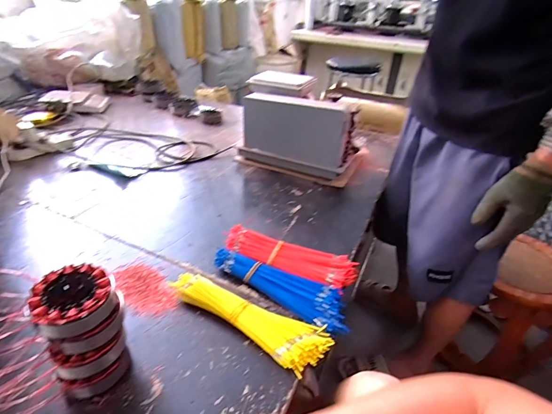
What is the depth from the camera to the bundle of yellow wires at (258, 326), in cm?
53.1
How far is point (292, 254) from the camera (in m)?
0.62
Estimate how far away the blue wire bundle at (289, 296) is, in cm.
58.6
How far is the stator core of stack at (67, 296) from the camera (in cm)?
39.5
